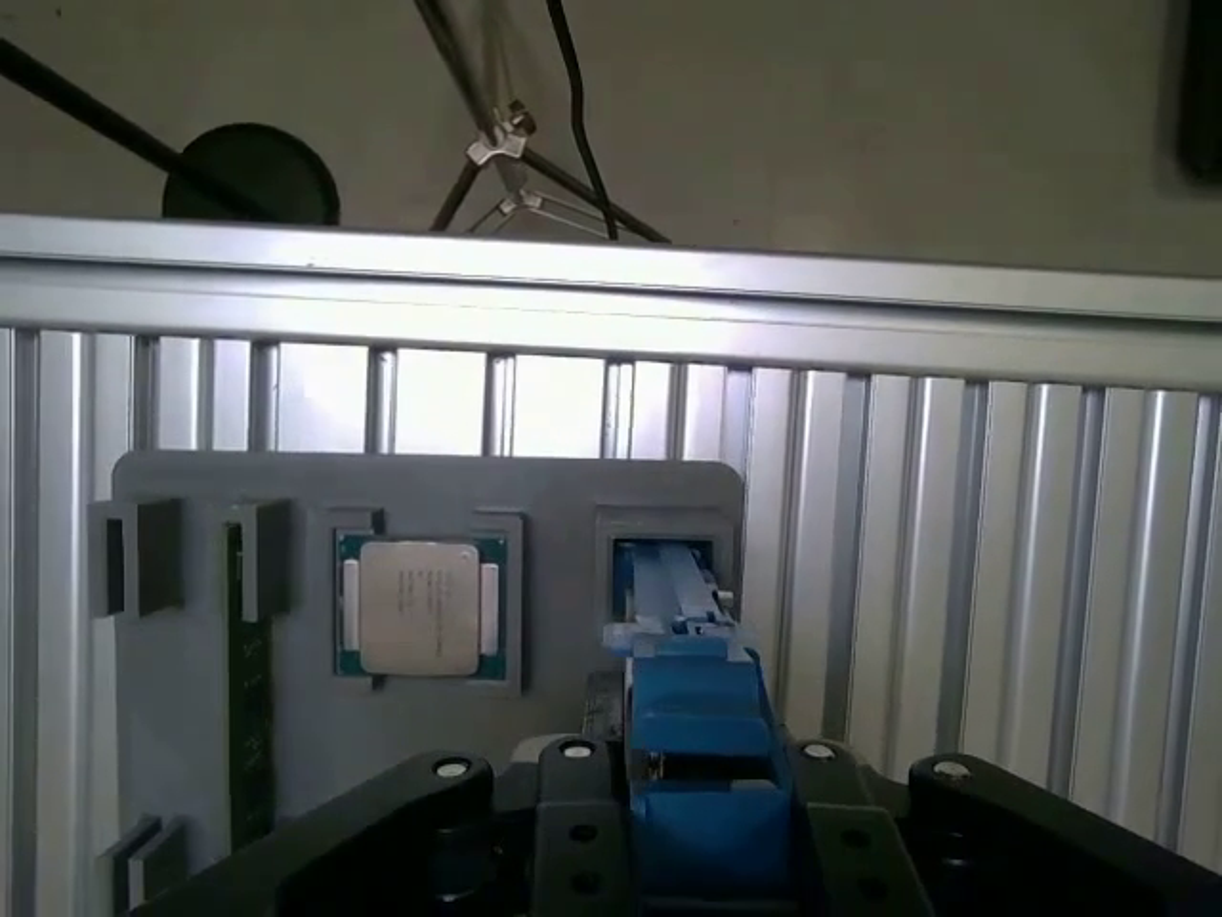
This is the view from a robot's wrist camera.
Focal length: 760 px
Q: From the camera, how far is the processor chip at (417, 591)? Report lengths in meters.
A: 0.236 meters.
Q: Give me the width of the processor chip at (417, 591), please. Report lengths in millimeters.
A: 38 millimeters.
